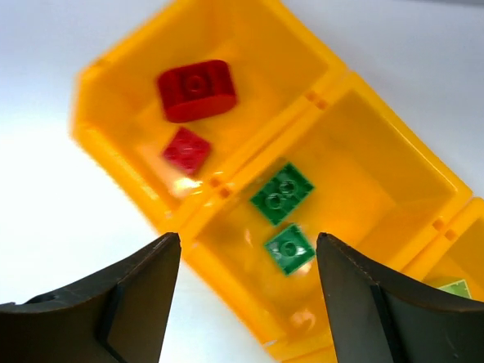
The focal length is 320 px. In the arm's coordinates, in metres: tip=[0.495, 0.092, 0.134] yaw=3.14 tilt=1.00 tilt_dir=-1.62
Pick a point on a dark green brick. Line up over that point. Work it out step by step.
Dark green brick: pixel (288, 188)
Spot straight below the gripper: (239, 240)
Gap right in the picture ~ 0.039 m
Gap up in the picture ~ 0.042 m
Picture right, in the arm's axes = (cos(yaw), sin(yaw)) = (cos(3.14), sin(3.14)) = (-1.000, 0.002)
Picture up, in the arm's axes = (-sin(yaw), cos(yaw)) = (-0.002, -1.000)
Move = gap right * picture right + gap up * picture up = 0.039 * (-1.000, 0.002) + 0.042 * (-0.002, -1.000) = (-0.039, -0.042) m
Goal = tip + move = (0.495, 0.092) + (-0.039, -0.042) = (0.456, 0.050) m
Length of the move = sqrt((-0.039)**2 + (-0.042)**2) = 0.057 m
Lined up to begin with (within 0.02 m)? 0.057 >= 0.02, so no
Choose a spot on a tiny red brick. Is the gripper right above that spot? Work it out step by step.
Tiny red brick: pixel (197, 91)
Spot straight below the gripper: (239, 240)
Gap right in the picture ~ -0.033 m
Gap up in the picture ~ 0.115 m
Picture right, in the arm's axes = (cos(yaw), sin(yaw)) = (cos(3.14), sin(3.14)) = (-1.000, 0.002)
Picture up, in the arm's axes = (-sin(yaw), cos(yaw)) = (-0.002, -1.000)
Move = gap right * picture right + gap up * picture up = -0.033 * (-1.000, 0.002) + 0.115 * (-0.002, -1.000) = (0.033, -0.115) m
Goal = tip + move = (0.495, 0.092) + (0.033, -0.115) = (0.528, -0.023) m
Length of the move = sqrt(0.033**2 + (-0.115)**2) = 0.120 m
Lined up (within 0.02 m)? 0.120 >= 0.02, so no
